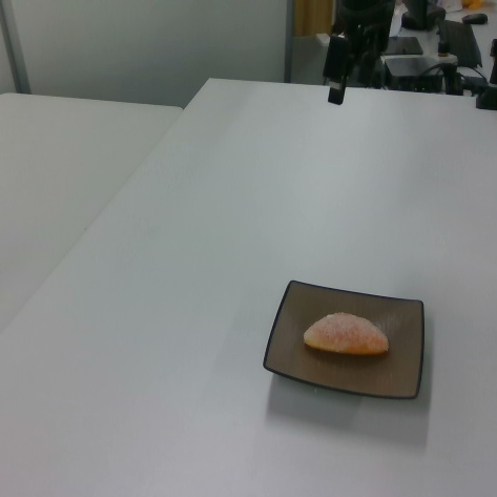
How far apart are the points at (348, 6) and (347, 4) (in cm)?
0.3
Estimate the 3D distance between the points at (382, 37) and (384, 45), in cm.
1.4
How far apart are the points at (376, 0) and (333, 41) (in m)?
0.073
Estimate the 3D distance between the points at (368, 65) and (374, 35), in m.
0.071
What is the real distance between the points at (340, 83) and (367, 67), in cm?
9.4
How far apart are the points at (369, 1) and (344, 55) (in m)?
0.073
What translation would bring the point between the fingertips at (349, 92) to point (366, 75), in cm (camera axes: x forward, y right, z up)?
1.4, 3.0, 3.1
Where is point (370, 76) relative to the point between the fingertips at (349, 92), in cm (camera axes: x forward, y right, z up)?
1.0, 3.5, 2.8
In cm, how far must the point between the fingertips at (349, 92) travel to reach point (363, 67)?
5.0
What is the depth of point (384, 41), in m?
0.960
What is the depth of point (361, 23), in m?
0.871
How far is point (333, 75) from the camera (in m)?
0.896
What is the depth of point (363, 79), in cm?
99.4
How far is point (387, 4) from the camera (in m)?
0.857
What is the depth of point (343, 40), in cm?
86.7
